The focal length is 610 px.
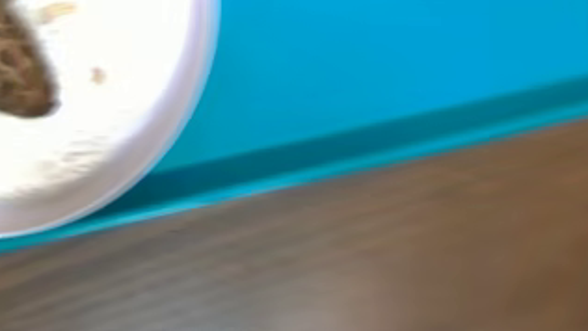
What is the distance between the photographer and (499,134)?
29.6 cm

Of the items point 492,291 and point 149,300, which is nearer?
point 149,300

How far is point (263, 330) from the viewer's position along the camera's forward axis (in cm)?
29.2

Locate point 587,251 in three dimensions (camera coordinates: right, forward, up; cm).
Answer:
(15.6, 33.2, -4.7)

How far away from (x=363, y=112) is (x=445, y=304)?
0.110m

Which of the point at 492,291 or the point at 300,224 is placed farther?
the point at 492,291

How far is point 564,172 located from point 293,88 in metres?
0.151

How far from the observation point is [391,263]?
304mm

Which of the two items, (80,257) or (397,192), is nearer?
(80,257)

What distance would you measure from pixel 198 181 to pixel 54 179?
6.1cm

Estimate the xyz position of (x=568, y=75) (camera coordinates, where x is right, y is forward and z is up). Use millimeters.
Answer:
(135, 309, 44)

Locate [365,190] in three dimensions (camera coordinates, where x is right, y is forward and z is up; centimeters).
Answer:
(3.4, 29.4, -1.2)

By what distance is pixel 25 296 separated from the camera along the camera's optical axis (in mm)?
261

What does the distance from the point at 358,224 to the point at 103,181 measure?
122 mm

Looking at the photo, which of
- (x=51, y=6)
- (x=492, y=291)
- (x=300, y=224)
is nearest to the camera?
(x=51, y=6)

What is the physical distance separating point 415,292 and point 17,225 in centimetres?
19.3

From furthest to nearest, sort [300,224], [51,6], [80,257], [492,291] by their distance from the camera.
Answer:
[492,291] → [300,224] → [80,257] → [51,6]

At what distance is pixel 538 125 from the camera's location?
11.86 inches

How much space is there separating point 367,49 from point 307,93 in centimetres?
3.4

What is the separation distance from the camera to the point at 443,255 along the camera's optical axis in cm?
31.0

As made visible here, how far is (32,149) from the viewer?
24.7 centimetres

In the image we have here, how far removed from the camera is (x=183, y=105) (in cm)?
25.0

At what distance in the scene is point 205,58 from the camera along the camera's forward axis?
24.9 centimetres
